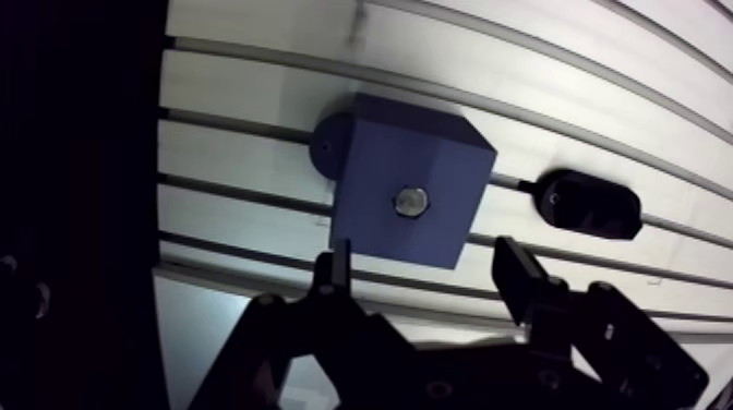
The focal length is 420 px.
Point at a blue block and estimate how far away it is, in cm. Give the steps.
Pixel: (418, 148)
Edge pixels: (343, 169), (480, 200)
Size in the image = √((480 − 343)² + (200 − 169)²) = 140 px
Physical size ≈ 7.4 cm
Depth = focal length × physical size / size in the image = 420 × 7.4 / 140 = 22.2 cm
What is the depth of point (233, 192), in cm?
29.9
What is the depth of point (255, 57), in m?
0.255
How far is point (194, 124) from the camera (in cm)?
27.0
